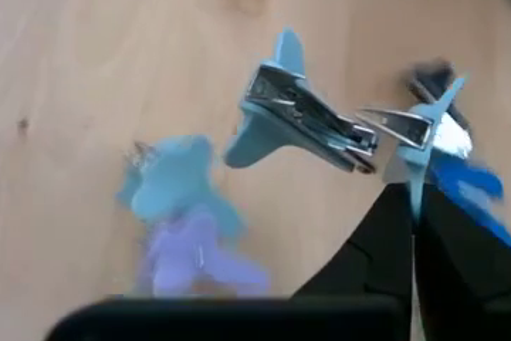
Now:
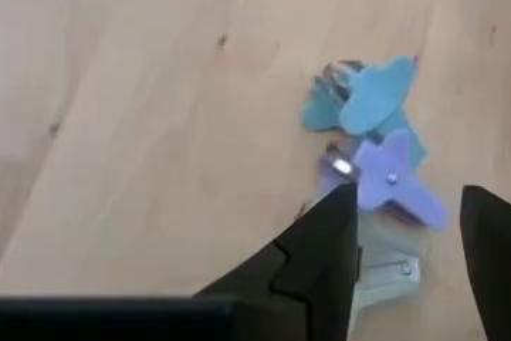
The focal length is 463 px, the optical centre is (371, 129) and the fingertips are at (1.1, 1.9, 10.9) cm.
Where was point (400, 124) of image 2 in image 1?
[210, 200]
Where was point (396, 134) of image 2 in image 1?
[199, 218]
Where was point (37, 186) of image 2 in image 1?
out of view
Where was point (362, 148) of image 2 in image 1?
[160, 236]
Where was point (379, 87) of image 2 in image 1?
[173, 171]
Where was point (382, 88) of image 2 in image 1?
[177, 171]
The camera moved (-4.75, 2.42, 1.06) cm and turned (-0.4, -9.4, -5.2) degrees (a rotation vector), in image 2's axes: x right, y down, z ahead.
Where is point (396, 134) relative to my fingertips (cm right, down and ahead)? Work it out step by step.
Match in image 1: (199, 218)
Lens distortion: small
Without the rotation = (199, 218) rotated by (0.4, 9.4, 5.2) degrees = (275, 199)
Shift in x = 275 - 396 = -121 px
Pixels from centre = 275 - 371 = -96 px
Depth = (focal length * move right - pixels from centre * move ahead) / shift = (463 * (-4.75) - (-96) * 1.06) / (-121) = (-2199.25 - (-101.76)) / (-121) = -2097.49 / (-121) = 17.3 cm
Right of the camera = (x - centre x) * depth / focal length = (396 - 371) * 17.3 / 463 = 0.9 cm
Down from the camera = (y - centre y) * depth / focal length = (134 - 129) * 17.3 / 463 = 0.2 cm
Offset = (right, down, depth) - fingertips = (0.9, 0.2, 17.3) - (1.1, 1.9, 10.9) = (-0.2, -1.7, 6.4) cm
Between the fingers? no
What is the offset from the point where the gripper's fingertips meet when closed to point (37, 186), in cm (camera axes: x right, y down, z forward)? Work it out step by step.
Match in image 1: out of view, so can't triangulate
Depth by eye ~ 17.5 cm
Right of the camera ~ -12.8 cm
Down from the camera ~ 2.2 cm
Offset = (right, down, depth) - fingertips = (-12.8, 2.2, 17.5) - (1.1, 1.9, 10.9) = (-13.9, 0.3, 6.6) cm
Between the fingers? no
